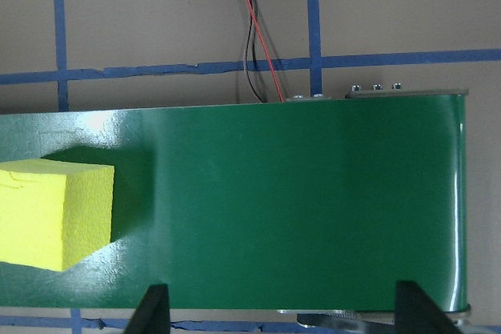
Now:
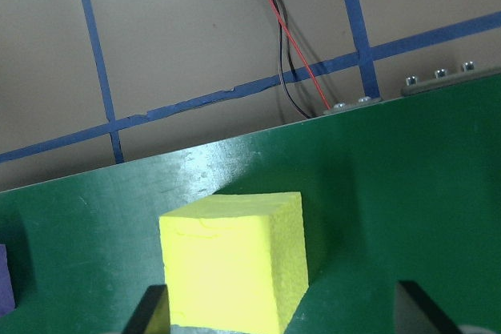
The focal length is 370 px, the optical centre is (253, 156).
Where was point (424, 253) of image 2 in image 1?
[344, 221]
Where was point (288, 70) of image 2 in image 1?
[250, 59]
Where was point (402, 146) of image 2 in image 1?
[342, 136]
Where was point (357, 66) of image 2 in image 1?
[308, 69]
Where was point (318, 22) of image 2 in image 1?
[284, 25]
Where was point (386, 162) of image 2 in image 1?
[328, 146]
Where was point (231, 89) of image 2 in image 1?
[195, 65]
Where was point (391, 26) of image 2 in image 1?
[341, 43]
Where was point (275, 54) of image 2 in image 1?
[241, 43]
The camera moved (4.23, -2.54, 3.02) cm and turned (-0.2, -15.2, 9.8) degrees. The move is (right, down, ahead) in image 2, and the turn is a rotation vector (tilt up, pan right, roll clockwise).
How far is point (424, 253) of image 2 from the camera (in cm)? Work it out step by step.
Same point in image 1: (344, 221)
Lens distortion: small
With the camera's turn undone = (344, 221) rotated by (0.2, 15.2, -9.8) degrees = (469, 200)
Parallax in y = 200 − 253 = -53 px
Pixels from centre = 200 − 156 = 44 px
Depth = (focal length × move down − pixels from centre × move ahead) ÷ parallax = (370 × (-2.54) − 44 × 3.02) ÷ (-53) = (-939.8 − 132.88) ÷ (-53) = -1072.68 ÷ (-53) = 20.2 cm
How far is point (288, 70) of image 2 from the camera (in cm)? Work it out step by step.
Same point in image 1: (250, 59)
Lens distortion: small
With the camera's turn undone = (250, 59) rotated by (0.2, 15.2, -9.8) degrees = (332, 48)
Parallax in x = 332 − 288 = 44 px
Pixels from centre = 332 − 253 = 79 px
Depth = (focal length × move right − pixels from centre × move ahead) ÷ parallax = (370 × 4.23 − 79 × 3.02) ÷ 44 = (1565.1 − 238.58) ÷ 44 = 1326.52 ÷ 44 = 30.1 cm
